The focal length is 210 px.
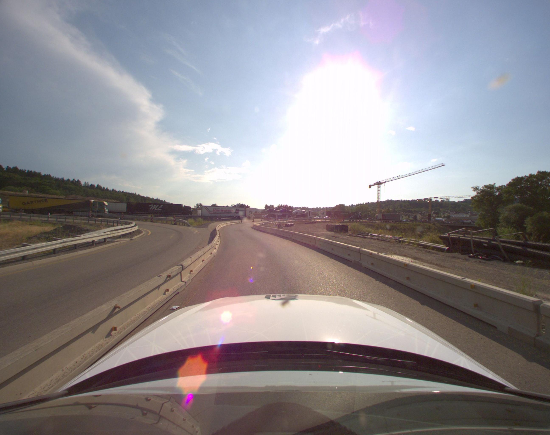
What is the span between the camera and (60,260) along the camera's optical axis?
7.93 metres

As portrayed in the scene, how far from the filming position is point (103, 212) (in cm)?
5267

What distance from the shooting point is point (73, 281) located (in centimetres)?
518

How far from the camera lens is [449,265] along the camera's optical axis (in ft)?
28.2

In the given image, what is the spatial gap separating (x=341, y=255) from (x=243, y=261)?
11.5 ft

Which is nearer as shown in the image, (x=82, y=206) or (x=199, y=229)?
(x=199, y=229)

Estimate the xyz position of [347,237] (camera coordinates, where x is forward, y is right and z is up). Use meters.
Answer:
(20.78, 6.93, -2.13)

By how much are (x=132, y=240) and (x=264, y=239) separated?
31.1 ft

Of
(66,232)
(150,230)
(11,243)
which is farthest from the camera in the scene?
(150,230)

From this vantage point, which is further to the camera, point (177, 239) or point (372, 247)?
point (177, 239)

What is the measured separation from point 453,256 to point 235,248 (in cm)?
1123

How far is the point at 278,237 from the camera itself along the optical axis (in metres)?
15.3

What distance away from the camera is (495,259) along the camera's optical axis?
415 inches

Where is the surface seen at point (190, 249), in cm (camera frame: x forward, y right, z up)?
(1017, -435, -162)

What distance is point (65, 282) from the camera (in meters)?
5.10

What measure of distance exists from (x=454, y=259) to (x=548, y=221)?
374ft

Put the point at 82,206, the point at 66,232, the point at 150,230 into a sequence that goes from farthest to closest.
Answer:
the point at 82,206 > the point at 150,230 > the point at 66,232

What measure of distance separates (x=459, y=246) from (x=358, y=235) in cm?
1026

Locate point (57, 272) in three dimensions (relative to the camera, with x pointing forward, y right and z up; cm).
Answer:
(611, -657, -164)

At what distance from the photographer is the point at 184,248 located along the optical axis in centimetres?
1061

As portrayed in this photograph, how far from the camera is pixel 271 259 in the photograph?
24.1ft

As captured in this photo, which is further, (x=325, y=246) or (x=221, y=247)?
(x=221, y=247)

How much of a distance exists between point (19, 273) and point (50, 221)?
43887 millimetres
